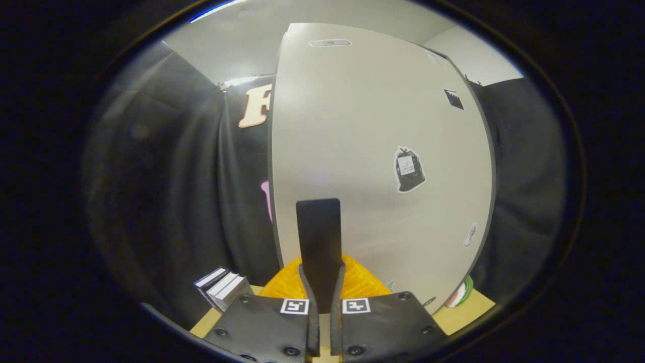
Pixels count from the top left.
> What's the distance to the black sticker at (409, 170) from the camera position in cm? No need to be exact. Number only.
15
> How far does the shoe cabinet door at (373, 161) lie from the point of view of this shot in cm? No need to be exact. Number only.
15
> How far does the spot at (321, 77) lie from the point of view of this shot in cm? No need to be exact. Number only.
15
